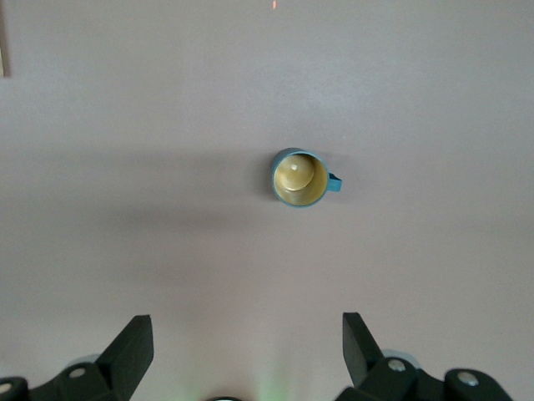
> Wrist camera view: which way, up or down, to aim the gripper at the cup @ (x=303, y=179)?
Up.
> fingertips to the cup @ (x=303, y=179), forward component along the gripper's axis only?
376 millimeters.
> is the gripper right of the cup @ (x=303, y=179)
Nope.
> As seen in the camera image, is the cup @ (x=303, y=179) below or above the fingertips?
Above.
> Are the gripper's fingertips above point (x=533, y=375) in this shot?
Yep.
